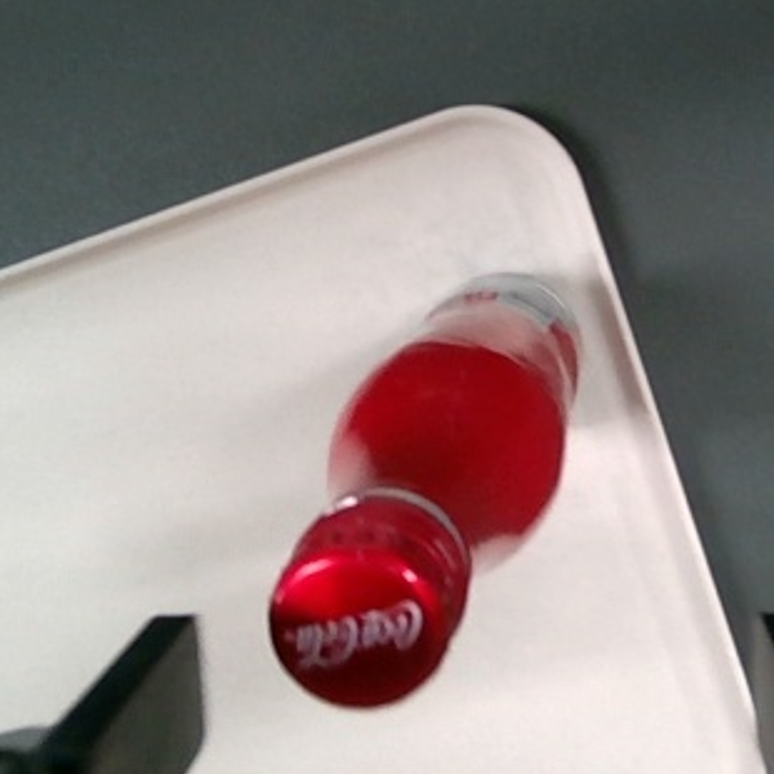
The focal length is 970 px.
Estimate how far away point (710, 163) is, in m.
0.303
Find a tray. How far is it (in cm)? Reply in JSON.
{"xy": [53, 453], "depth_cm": 32.9}
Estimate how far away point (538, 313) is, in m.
0.280
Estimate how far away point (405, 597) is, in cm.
13.6
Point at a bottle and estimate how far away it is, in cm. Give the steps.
Pixel: (448, 448)
Opposite edges: (337, 426), (510, 545)
Span in pixels = sqrt((510 - 337)^2 + (545 - 426)^2) = 210 px
Real span ≈ 4.2 cm
Depth = focal length * real span / span in pixels = 970 * 4.2 / 210 = 19.4 cm
